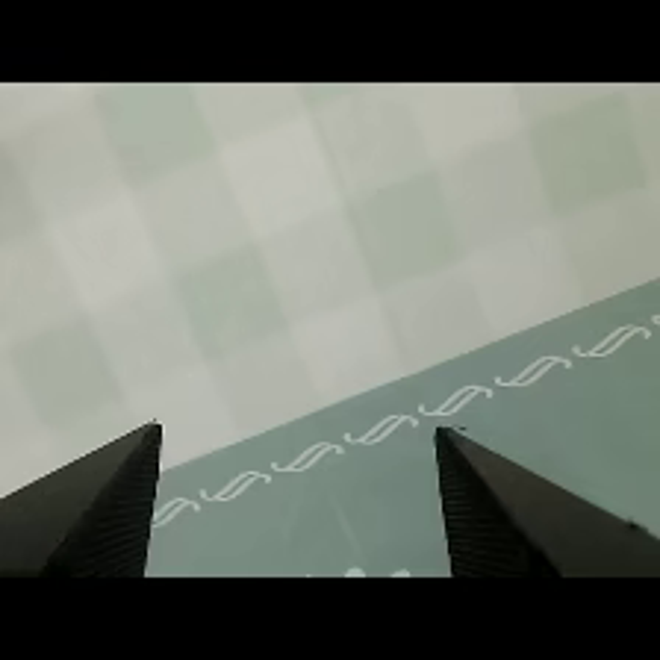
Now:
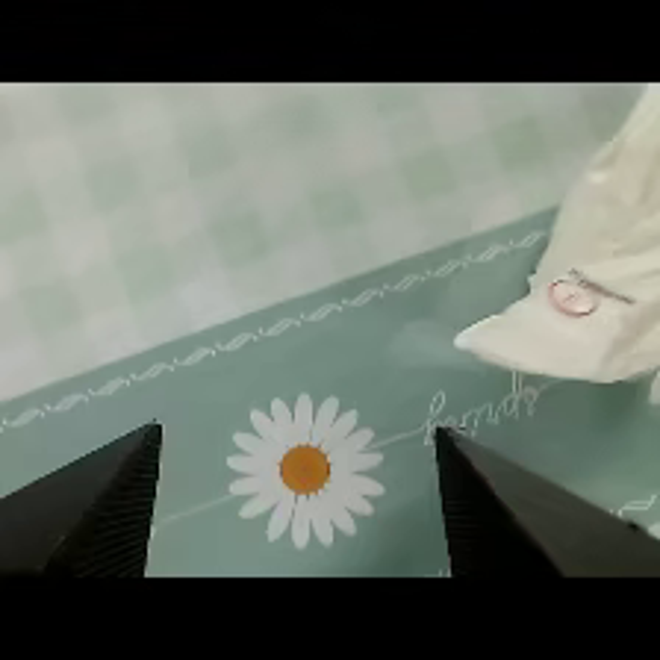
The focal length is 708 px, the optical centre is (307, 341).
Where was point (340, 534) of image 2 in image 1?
out of view
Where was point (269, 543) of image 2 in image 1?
out of view
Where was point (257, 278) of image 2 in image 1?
[259, 368]
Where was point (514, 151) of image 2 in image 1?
out of view
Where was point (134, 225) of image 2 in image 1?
[28, 280]
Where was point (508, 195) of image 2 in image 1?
out of view
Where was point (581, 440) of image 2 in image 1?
out of view
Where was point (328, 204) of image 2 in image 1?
[384, 226]
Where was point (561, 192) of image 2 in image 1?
out of view
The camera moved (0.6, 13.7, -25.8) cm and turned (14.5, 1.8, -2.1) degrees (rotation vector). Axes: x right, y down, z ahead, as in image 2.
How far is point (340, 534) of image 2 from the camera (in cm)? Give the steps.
Same point in image 1: out of view, so can't triangulate
Depth ≈ 53.8 cm
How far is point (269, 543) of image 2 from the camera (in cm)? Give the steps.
Same point in image 1: out of view, so can't triangulate
Depth ≈ 53.7 cm
